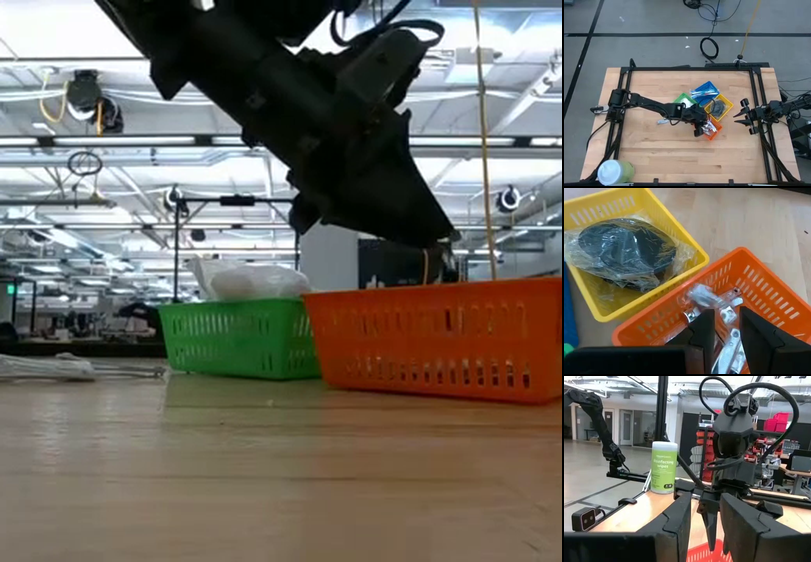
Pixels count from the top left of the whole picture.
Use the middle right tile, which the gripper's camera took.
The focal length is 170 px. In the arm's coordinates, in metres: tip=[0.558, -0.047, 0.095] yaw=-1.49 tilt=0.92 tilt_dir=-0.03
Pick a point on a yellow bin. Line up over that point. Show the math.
Yellow bin: pixel (679, 235)
Spot straight below the gripper: (708, 343)
Offset right in the image ≈ -0.041 m
Offset up in the image ≈ 0.103 m
Image right, in the arm's axes = (cos(yaw), sin(yaw)) = (cos(-1.49), sin(-1.49)) = (0.081, -0.997)
Image up, in the arm's axes = (-sin(yaw), cos(yaw)) = (0.997, 0.081)
Move = offset right × image right + offset up × image up = -0.041 × (0.081, -0.997) + 0.103 × (0.997, 0.081) = (0.099, 0.049) m
Goal = tip + move = (0.558, -0.047) + (0.099, 0.049) = (0.657, 0.002) m
Length of the move = √(0.099² + 0.049²) = 0.110 m
Lined up before moving (within 0.02 m)? 0.110 ≥ 0.02, so no
